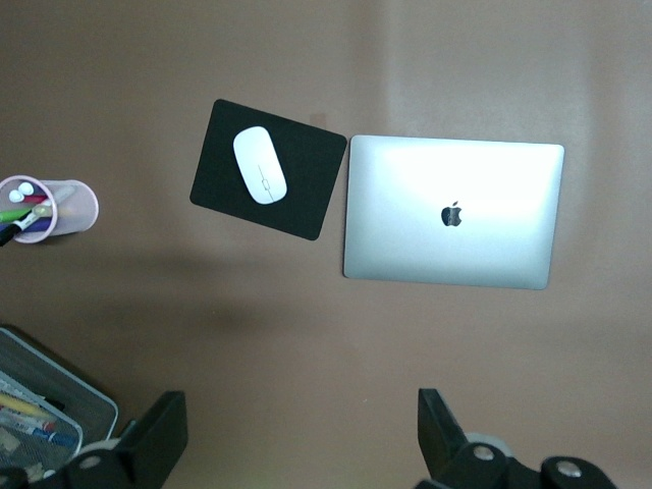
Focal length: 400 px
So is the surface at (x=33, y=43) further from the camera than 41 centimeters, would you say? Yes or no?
Yes
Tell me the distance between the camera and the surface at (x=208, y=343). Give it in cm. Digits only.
63.9
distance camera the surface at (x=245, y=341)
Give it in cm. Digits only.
63.4
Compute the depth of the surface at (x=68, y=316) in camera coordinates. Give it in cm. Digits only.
65.0
